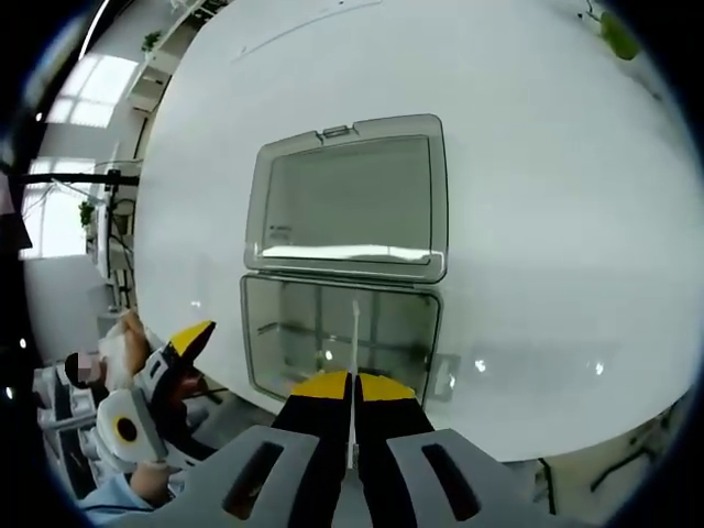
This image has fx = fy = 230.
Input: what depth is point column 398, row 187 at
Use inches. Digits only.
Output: 5.7
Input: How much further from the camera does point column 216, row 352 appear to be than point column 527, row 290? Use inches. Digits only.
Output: 5.9
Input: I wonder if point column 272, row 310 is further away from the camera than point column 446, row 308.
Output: Yes
